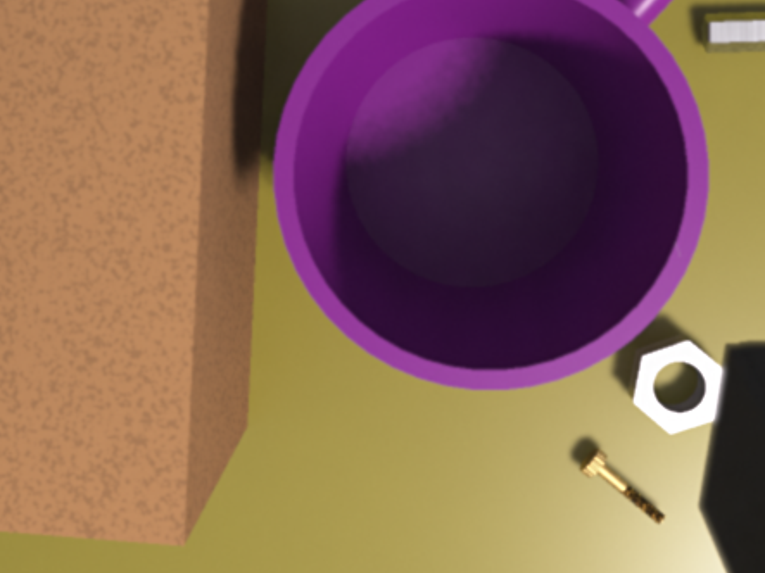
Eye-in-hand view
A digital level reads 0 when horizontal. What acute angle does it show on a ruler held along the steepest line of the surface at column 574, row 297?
~85 degrees
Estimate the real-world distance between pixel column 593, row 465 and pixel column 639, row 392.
~2.1 cm
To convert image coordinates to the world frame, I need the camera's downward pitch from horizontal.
~83 degrees
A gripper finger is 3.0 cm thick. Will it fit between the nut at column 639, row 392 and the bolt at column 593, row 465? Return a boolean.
False
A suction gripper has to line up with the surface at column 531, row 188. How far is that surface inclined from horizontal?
~0 degrees
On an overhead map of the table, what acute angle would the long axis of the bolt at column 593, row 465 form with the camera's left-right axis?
~40 degrees
